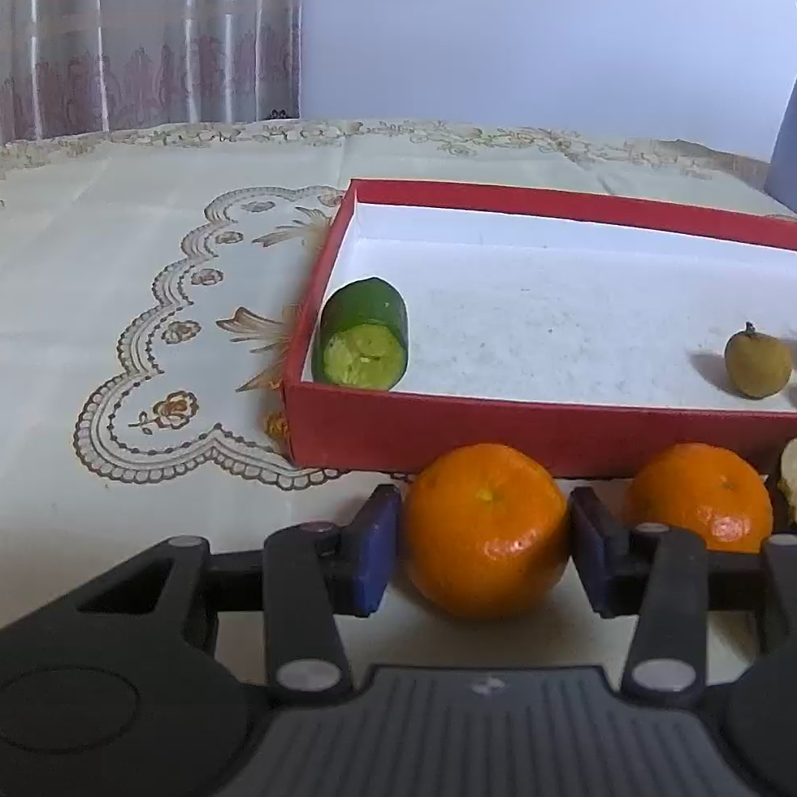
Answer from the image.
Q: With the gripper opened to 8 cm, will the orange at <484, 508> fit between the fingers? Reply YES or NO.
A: YES.
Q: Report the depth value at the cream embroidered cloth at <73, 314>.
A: About 24.1 cm.
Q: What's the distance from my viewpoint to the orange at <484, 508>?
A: About 13.5 cm.
